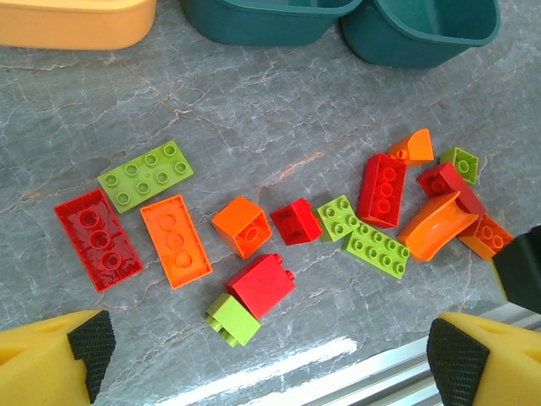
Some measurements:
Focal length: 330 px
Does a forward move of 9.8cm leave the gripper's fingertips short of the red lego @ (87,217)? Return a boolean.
True
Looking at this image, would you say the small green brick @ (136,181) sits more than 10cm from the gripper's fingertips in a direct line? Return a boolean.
True
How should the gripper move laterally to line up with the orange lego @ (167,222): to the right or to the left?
Left
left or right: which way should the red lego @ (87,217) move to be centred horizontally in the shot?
Right
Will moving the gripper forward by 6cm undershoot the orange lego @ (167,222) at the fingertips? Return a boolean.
True
